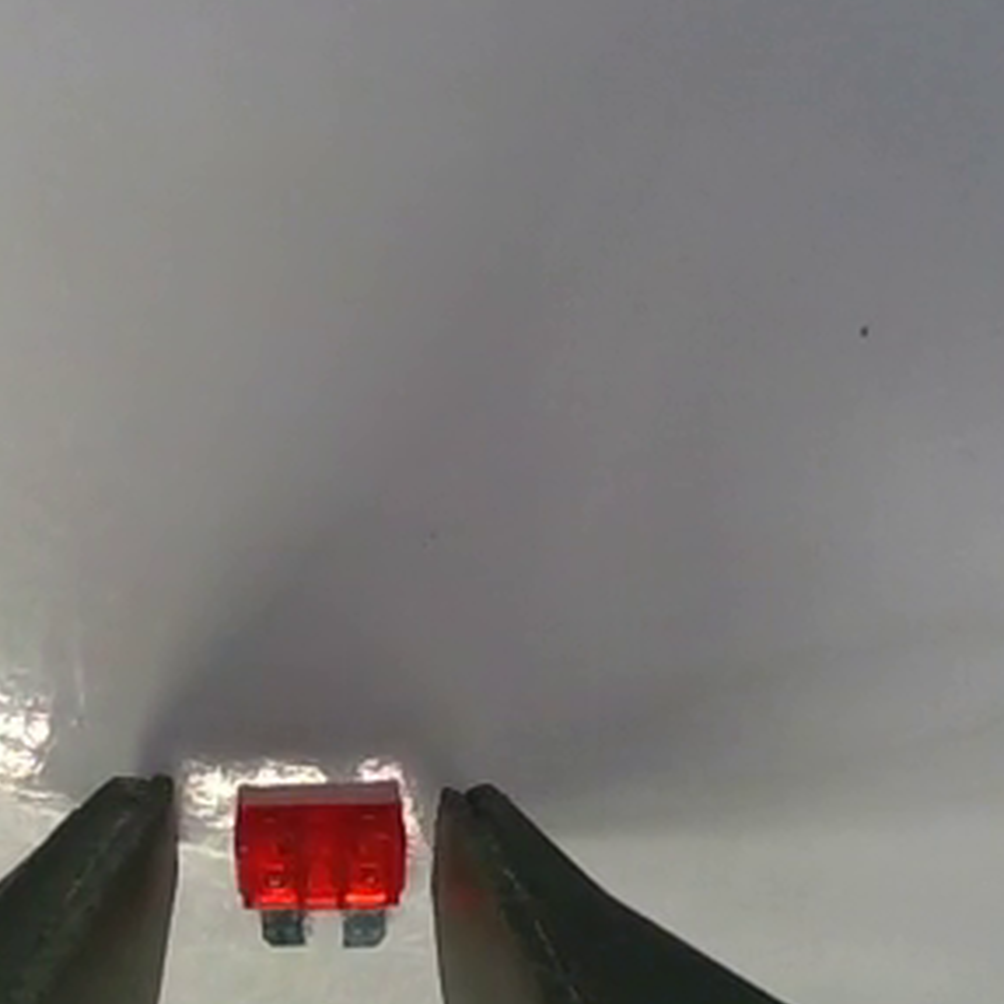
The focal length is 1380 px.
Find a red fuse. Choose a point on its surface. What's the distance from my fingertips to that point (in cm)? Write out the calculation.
Where the fingertips would meet: pixel (275, 812), depth ≈ 14.9 cm
Red fuse: pixel (313, 844), depth ≈ 14.4 cm
Forward = object depth − fingertip depth = 14.4 − 14.9 = -0.5 cm
Right of the fingertips ≈ 0.4 cm
Down from the fingertips ≈ 0.3 cm
Straight-line distance = √(forward² + right² + down²) = √((-0.5)² + 0.4² + 0.3²) = 0.7 cm
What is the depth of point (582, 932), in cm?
9.8
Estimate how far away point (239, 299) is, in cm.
12.9
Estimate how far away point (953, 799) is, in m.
0.15
